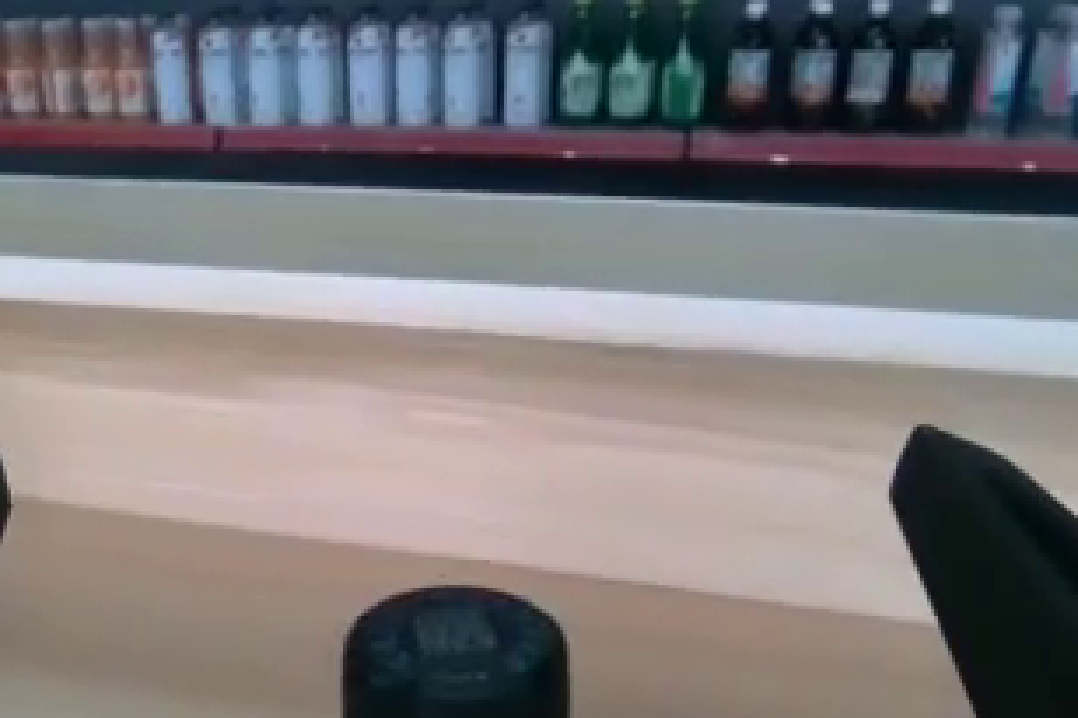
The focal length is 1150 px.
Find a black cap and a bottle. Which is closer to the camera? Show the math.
Black cap: pixel (453, 663), depth ≈ 17.3 cm
Bottle: pixel (747, 96), depth ≈ 170.9 cm
Comparison: 17.3 < 170.9
Closer to the camera: black cap
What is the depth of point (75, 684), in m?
0.469
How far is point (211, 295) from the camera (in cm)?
43.3
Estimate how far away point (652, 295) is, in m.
0.385
